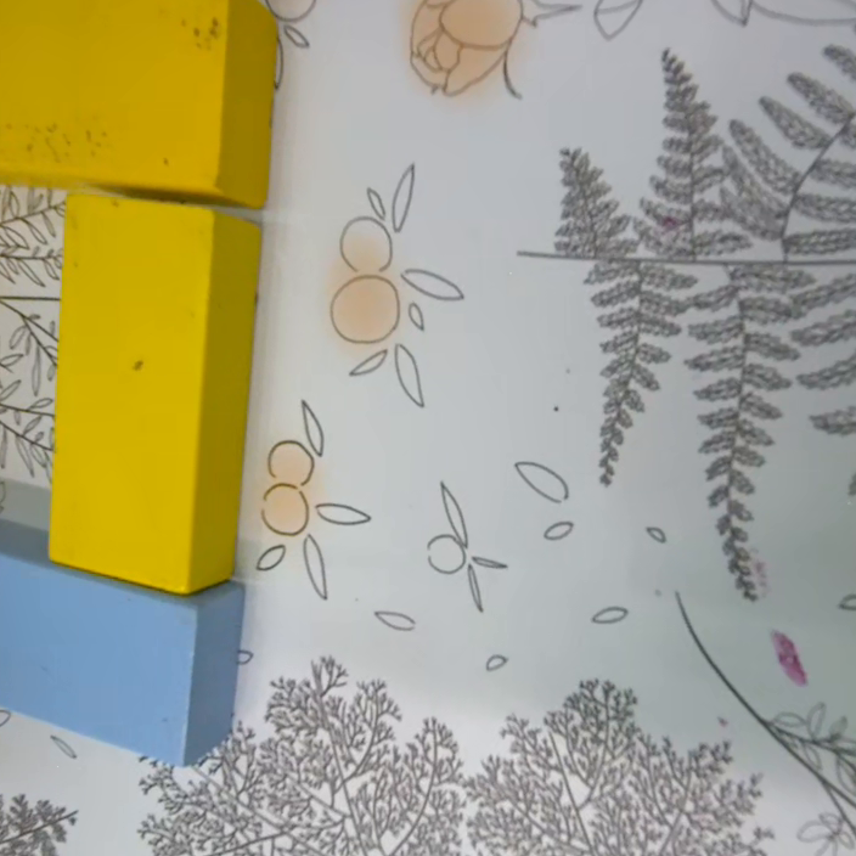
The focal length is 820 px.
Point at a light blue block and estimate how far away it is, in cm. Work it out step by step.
Position in the image: (99, 655)
Endpoints: (54, 725), (95, 576)
Span in the image = √((95 - 54)² + (725 - 576)²) = 155 px
True span ≈ 2.8 cm
Depth = focal length × true span / span in the image = 820 × 2.8 / 155 = 14.8 cm
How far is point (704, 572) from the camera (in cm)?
13.1
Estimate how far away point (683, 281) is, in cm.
12.7
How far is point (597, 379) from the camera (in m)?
0.13
